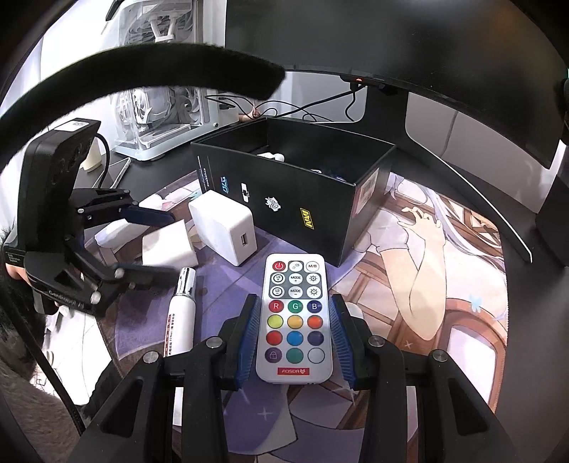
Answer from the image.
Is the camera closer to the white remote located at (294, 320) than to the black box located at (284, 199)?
yes
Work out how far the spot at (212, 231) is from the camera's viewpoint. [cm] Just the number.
15.9
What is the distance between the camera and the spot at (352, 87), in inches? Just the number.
11.6
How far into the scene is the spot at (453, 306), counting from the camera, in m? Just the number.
0.142
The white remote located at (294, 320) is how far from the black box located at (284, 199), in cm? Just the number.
8.9
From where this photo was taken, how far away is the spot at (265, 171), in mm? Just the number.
156
